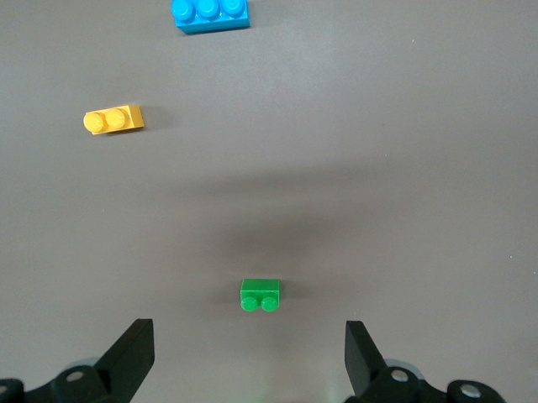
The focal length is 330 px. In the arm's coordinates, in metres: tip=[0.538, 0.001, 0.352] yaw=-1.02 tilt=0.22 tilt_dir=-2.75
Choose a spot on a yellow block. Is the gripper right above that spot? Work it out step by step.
Yellow block: at (113, 120)
Spot straight below the gripper: (272, 175)
Gap right in the image ~ -0.219 m
Gap up in the image ~ 0.089 m
Image right, in the arm's axes = (cos(yaw), sin(yaw)) = (cos(-1.02), sin(-1.02)) = (0.523, -0.852)
Image up, in the arm's axes = (-sin(yaw), cos(yaw)) = (0.852, 0.523)
Move = gap right * image right + gap up * image up = -0.219 * (0.523, -0.852) + 0.089 * (0.852, 0.523) = (-0.039, 0.233) m
Target = tip + move = (0.538, 0.001) + (-0.039, 0.233) = (0.499, 0.234) m
Distance to move = sqrt((-0.039)**2 + 0.233**2) = 0.236 m
Lined up (within 0.02 m)? 0.236 >= 0.02, so no
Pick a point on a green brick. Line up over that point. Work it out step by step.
Green brick: at (260, 296)
Spot straight below the gripper: (272, 175)
Gap right in the image ~ -0.023 m
Gap up in the image ~ -0.186 m
Image right, in the arm's axes = (cos(yaw), sin(yaw)) = (cos(-1.02), sin(-1.02)) = (0.523, -0.852)
Image up, in the arm's axes = (-sin(yaw), cos(yaw)) = (0.852, 0.523)
Move = gap right * image right + gap up * image up = -0.023 * (0.523, -0.852) + (-0.186) * (0.852, 0.523) = (-0.171, -0.078) m
Target = tip + move = (0.538, 0.001) + (-0.171, -0.078) = (0.367, -0.077) m
Distance to move = sqrt((-0.171)**2 + (-0.078)**2) = 0.188 m
Lined up before moving (within 0.02 m)? 0.188 >= 0.02, so no
